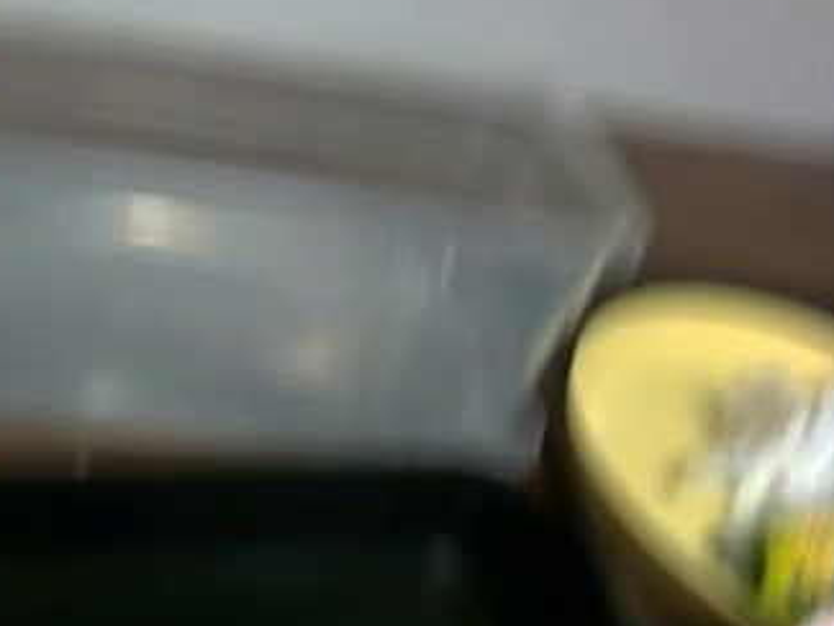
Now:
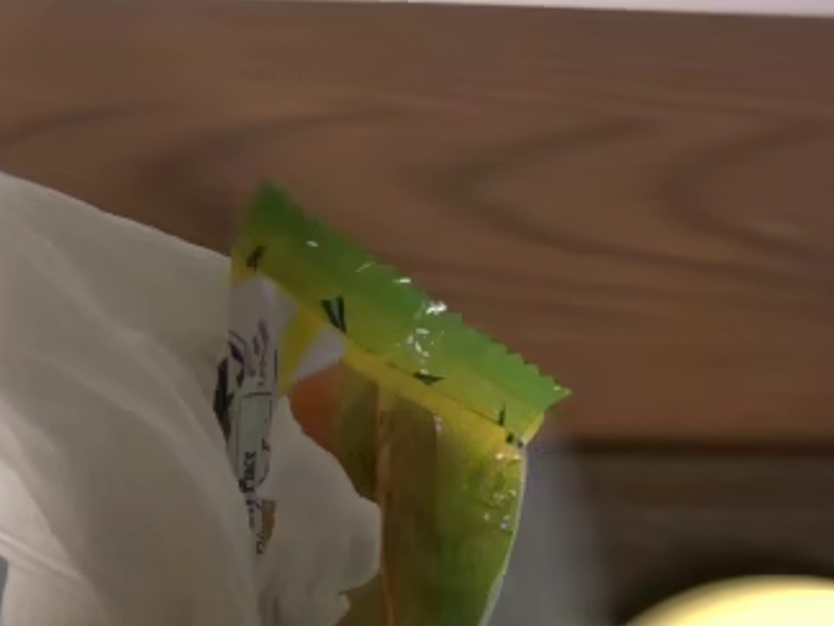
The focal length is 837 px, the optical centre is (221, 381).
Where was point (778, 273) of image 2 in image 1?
[692, 215]
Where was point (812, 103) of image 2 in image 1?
[703, 153]
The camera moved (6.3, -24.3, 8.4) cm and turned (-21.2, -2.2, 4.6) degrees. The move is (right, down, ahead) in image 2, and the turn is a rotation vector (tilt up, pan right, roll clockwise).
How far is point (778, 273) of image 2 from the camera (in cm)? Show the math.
Same point in image 1: (692, 215)
Lens distortion: small
Corrected for the turn = (692, 215) rotated by (21.2, 2.2, -4.6) degrees = (792, -210)
Shift in y = -210 - 273 = -483 px
Pixels from centre = -210 - 381 = -591 px
Depth = (focal length × move down - pixels from centre × move ahead) / shift = (837 × (-24.3) - (-591) × 8.4) / (-483) = (-20339.1 - (-4964.4)) / (-483) = -15374.7 / (-483) = 31.8 cm
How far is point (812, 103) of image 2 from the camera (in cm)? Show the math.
Same point in image 1: (703, 153)
Lens distortion: small
Corrected for the turn = (703, 153) rotated by (21.2, 2.2, -4.6) degrees = (818, -303)
Shift in y = -303 - 103 = -406 px
Pixels from centre = -303 - 381 = -684 px
Depth = (focal length × move down - pixels from centre × move ahead) / shift = (837 × (-24.3) - (-684) × 8.4) / (-406) = (-20339.1 - (-5745.6)) / (-406) = -14593.5 / (-406) = 35.9 cm
